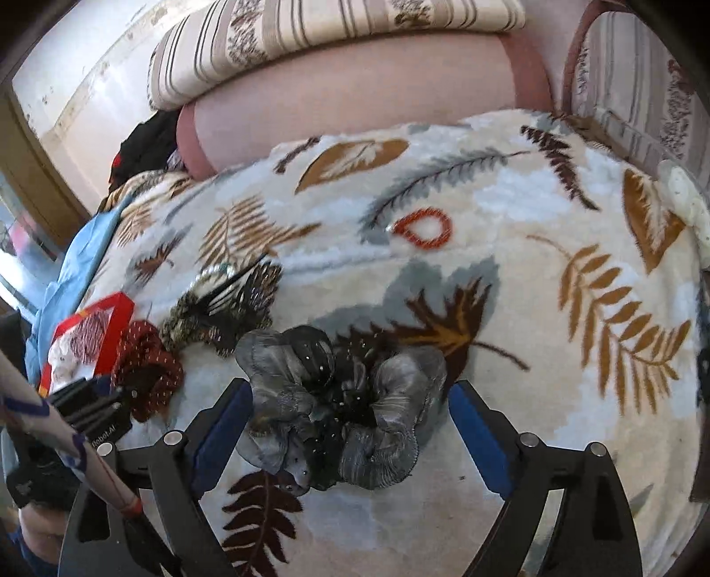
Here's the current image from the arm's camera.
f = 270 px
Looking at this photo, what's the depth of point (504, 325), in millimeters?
160 millimeters
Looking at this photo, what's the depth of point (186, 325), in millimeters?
192 millimeters
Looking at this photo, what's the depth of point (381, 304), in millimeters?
195 millimeters
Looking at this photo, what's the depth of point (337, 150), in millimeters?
343 millimeters
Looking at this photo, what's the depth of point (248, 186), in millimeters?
358 millimeters
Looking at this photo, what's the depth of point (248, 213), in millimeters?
309 millimeters
